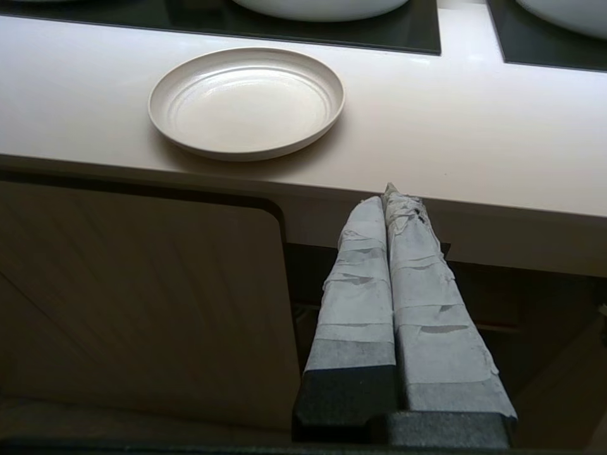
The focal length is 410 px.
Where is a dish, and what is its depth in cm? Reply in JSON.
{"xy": [246, 102], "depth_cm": 44.4}
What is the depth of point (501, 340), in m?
0.837
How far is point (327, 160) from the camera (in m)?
0.392
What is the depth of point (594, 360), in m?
0.525
